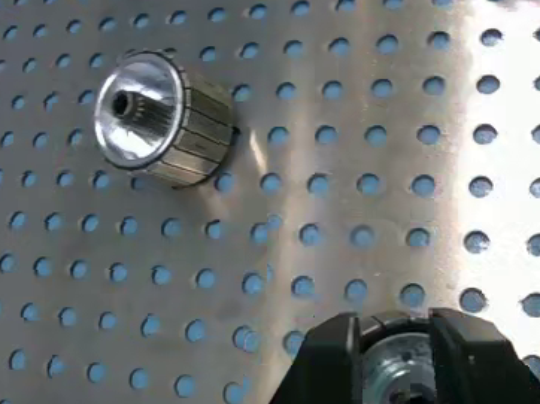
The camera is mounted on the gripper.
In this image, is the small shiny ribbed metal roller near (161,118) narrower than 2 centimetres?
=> No.
